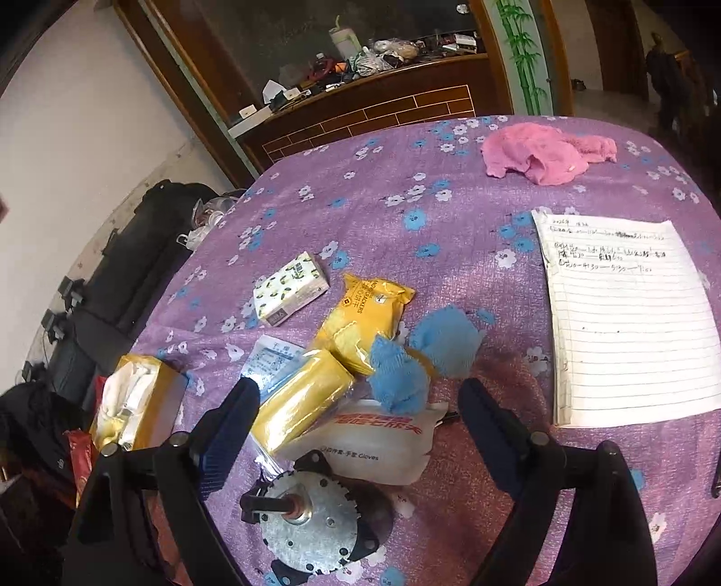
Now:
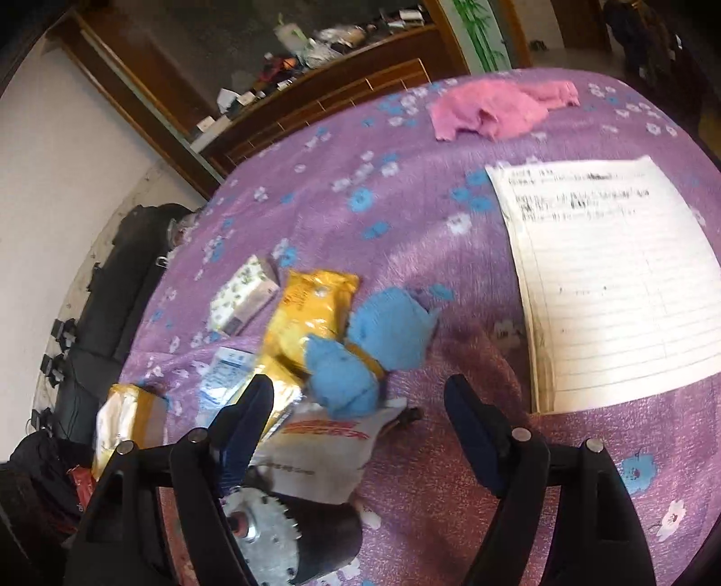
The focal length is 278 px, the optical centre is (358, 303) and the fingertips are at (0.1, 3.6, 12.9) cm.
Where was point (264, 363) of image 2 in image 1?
[320, 357]
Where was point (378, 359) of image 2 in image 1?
[435, 366]
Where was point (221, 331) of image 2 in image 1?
[264, 319]
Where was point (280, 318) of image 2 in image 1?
[338, 317]
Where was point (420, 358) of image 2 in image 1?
[467, 370]
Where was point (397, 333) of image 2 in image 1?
[454, 346]
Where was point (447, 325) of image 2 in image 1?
[489, 345]
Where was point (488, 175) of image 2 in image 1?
[533, 218]
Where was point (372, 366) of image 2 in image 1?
[430, 371]
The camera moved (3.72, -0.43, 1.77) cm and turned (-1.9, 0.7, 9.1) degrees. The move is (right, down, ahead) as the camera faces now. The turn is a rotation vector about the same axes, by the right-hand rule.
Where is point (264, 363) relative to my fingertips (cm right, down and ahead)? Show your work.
In image 1: (320, 357)
Lens distortion: too large to triangulate
Depth ~ 16.6 cm
Right of the camera ~ -6.0 cm
Down from the camera ~ 3.8 cm
From the fingertips = (right, down, depth) - fingertips = (-6.0, 3.8, 16.6) - (0.1, 3.6, 12.9) = (-6.1, 0.2, 3.7) cm
Between the fingers? no
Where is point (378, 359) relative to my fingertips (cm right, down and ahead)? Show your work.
In image 1: (435, 366)
Lens distortion: small
With the camera's turn undone = (435, 366) rotated by (1.9, -0.7, -9.1) degrees = (439, 344)
Shift in x = 439 - 378 = 61 px
Pixels from centre = 439 - 358 = 81 px
Depth = (focal length * move right - pixels from centre * move ahead) / shift = (278 * 3.72 - 81 * 1.77) / 61 = (1034.16 - 143.37) / 61 = 890.79 / 61 = 14.6 cm
Right of the camera = (x - centre x) * depth / focal length = (378 - 358) * 14.6 / 278 = 1.1 cm
Down from the camera = (y - centre y) * depth / focal length = (359 - 303) * 14.6 / 278 = 2.9 cm
From the fingertips = (right, down, depth) - fingertips = (1.1, 2.9, 14.6) - (0.1, 3.6, 12.9) = (1.0, -0.7, 1.7) cm
Between the fingers? no
